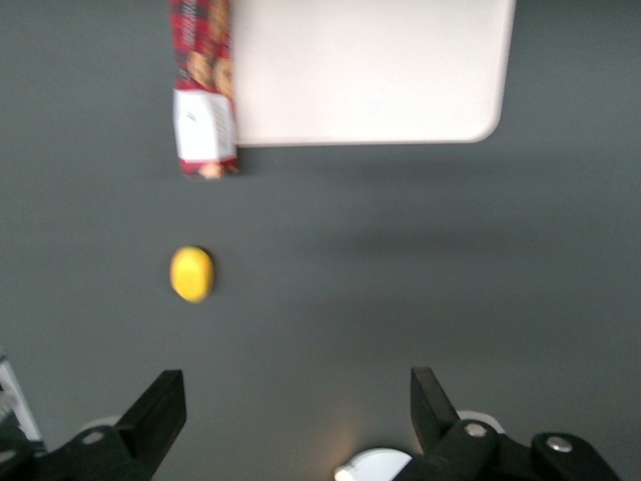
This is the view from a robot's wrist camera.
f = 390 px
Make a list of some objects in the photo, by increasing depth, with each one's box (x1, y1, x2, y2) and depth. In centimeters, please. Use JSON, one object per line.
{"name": "red cookie package", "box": [170, 0, 237, 179], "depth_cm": 45.4}
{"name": "white tray", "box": [232, 0, 515, 145], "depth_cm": 48.1}
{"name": "yellow lemon", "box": [170, 247, 214, 304], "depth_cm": 57.4}

